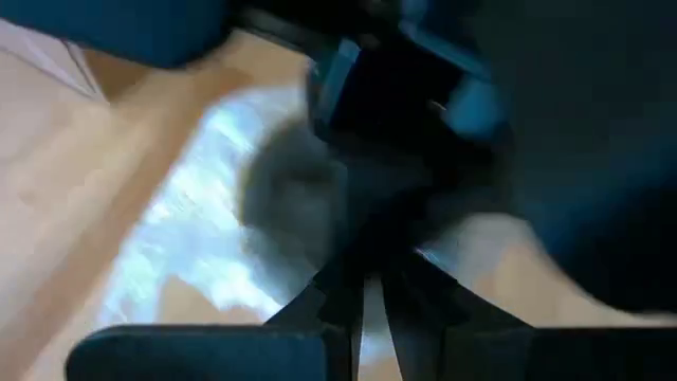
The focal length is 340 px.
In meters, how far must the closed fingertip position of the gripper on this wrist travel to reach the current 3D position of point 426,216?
0.027

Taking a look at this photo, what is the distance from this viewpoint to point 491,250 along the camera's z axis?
26.2 centimetres

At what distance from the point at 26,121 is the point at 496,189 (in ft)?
0.914

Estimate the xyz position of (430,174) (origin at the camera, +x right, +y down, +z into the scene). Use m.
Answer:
(0.022, -0.005, 0.086)

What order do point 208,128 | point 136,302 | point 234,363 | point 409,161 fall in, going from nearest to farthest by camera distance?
point 234,363, point 409,161, point 136,302, point 208,128

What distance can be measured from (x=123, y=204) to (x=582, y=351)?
9.30 inches

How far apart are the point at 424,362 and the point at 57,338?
197 mm

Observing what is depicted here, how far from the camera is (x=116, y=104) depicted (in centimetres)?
23.8

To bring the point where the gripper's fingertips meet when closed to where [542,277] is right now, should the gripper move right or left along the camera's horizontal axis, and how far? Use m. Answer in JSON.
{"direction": "right", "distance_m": 0.145}

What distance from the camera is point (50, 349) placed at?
17.0 cm

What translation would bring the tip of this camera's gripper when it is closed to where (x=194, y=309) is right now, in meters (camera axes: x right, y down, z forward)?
(-0.094, 0.046, 0.084)

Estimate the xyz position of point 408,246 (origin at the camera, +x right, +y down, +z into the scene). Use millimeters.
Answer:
(19, 14, 96)

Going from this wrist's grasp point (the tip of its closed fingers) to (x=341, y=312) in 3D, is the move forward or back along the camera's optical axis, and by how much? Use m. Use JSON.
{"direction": "back", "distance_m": 0.048}

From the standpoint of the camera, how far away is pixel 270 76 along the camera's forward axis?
0.284 metres

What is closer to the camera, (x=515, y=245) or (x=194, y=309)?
(x=194, y=309)

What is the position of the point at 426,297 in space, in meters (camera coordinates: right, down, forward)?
(0.017, 0.020, 0.067)

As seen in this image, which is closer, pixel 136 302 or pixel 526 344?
pixel 526 344

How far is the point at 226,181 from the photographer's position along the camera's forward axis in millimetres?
233

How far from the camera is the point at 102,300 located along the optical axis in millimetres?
185

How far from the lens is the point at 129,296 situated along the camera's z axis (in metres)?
0.189

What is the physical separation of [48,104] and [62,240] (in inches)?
3.92

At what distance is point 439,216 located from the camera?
8.9 cm

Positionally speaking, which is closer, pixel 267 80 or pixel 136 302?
pixel 136 302

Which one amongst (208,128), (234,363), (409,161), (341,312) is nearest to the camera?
(234,363)

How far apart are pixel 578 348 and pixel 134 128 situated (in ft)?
0.872

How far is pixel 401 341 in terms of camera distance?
8.2 centimetres

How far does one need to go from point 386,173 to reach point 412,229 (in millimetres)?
17
